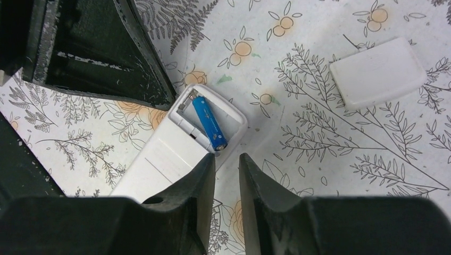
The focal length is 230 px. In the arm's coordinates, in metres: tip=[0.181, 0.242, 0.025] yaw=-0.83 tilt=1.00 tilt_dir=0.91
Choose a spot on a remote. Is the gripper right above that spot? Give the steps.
Remote: pixel (165, 160)
Spot straight below the gripper: (231, 157)
Gap right in the picture ≈ -0.045 m
Gap up in the picture ≈ -0.002 m
Picture right, in the arm's axes = (cos(yaw), sin(yaw)) = (cos(-0.83), sin(-0.83)) = (0.675, -0.738)
Picture up, in the arm's axes = (-sin(yaw), cos(yaw)) = (0.738, 0.675)
Move = gap right · picture right + gap up · picture up = -0.045 · (0.675, -0.738) + (-0.002) · (0.738, 0.675) = (-0.032, 0.032) m
Goal = tip + move = (0.181, 0.242) + (-0.032, 0.032) = (0.149, 0.274) m
Length of the move = √((-0.032)² + 0.032²) = 0.045 m
Lined up (within 0.02 m)? 0.045 ≥ 0.02, so no
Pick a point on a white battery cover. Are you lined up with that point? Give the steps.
White battery cover: pixel (379, 71)
Spot straight below the gripper: (231, 157)
Gap right in the picture ≈ 0.098 m
Gap up in the picture ≈ 0.054 m
Picture right, in the arm's axes = (cos(yaw), sin(yaw)) = (cos(-0.83), sin(-0.83)) = (0.675, -0.738)
Picture up, in the arm's axes = (-sin(yaw), cos(yaw)) = (0.738, 0.675)
Move = gap right · picture right + gap up · picture up = 0.098 · (0.675, -0.738) + 0.054 · (0.738, 0.675) = (0.106, -0.036) m
Goal = tip + move = (0.181, 0.242) + (0.106, -0.036) = (0.287, 0.206) m
Length of the move = √(0.106² + (-0.036)²) = 0.112 m
Lined up (within 0.02 m)? 0.112 ≥ 0.02, so no
